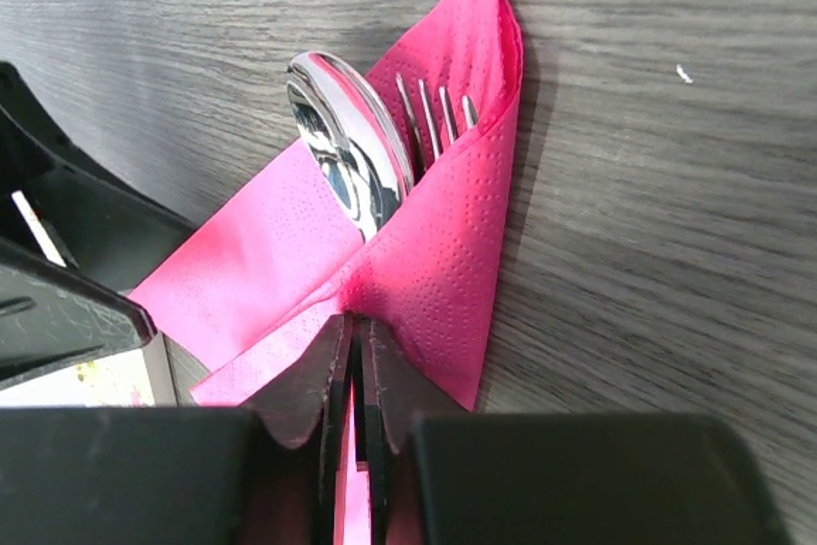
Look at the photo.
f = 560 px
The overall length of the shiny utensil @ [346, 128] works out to 37 millimetres.
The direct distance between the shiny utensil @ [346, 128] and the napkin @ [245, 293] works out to 99 millimetres.
